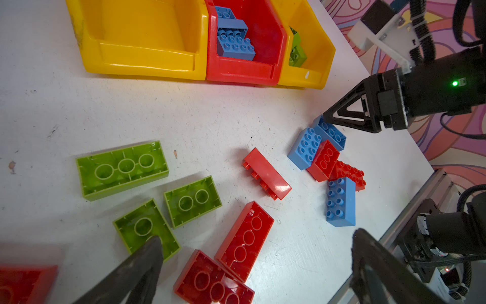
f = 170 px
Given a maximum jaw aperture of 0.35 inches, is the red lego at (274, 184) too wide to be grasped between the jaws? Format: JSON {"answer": true}
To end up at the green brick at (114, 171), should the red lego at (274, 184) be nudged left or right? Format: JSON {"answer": "left"}
